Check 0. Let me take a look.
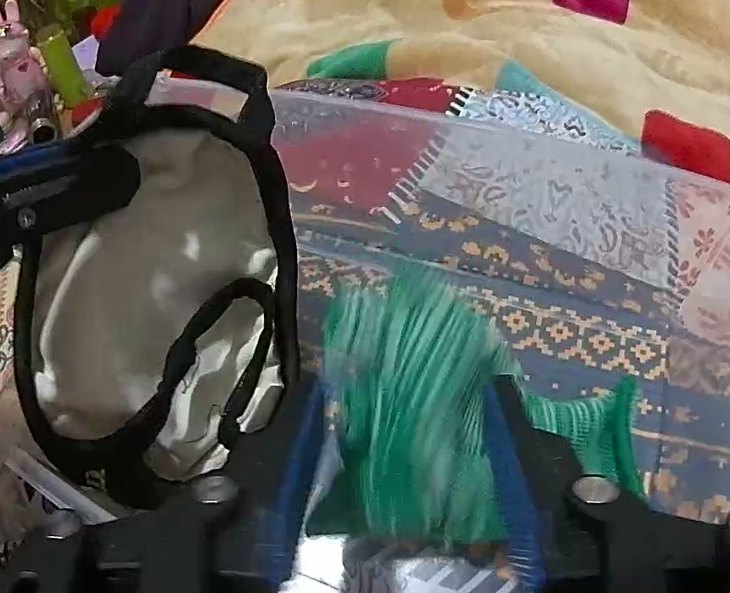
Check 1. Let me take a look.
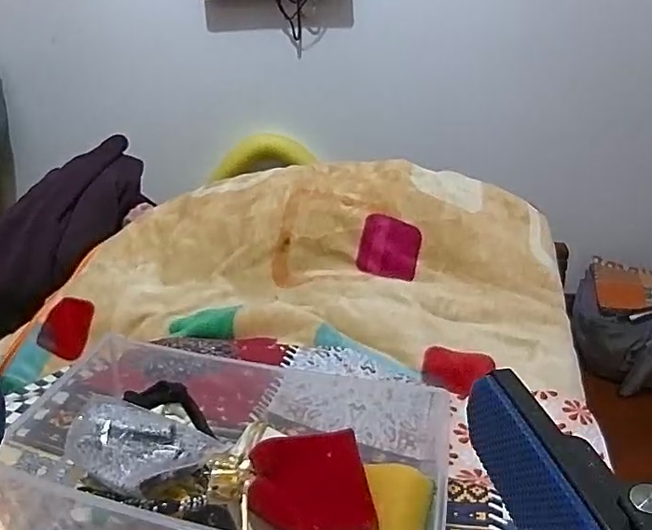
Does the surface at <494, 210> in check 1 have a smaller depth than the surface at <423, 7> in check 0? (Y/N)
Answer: N
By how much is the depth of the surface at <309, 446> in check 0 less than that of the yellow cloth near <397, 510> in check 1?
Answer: 17.1 cm
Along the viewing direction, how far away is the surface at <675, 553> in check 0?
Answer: 6.7 cm
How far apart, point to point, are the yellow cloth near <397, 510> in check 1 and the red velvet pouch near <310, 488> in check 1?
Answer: 4.7 cm
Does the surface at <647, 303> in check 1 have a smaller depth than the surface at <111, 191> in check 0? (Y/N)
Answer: N
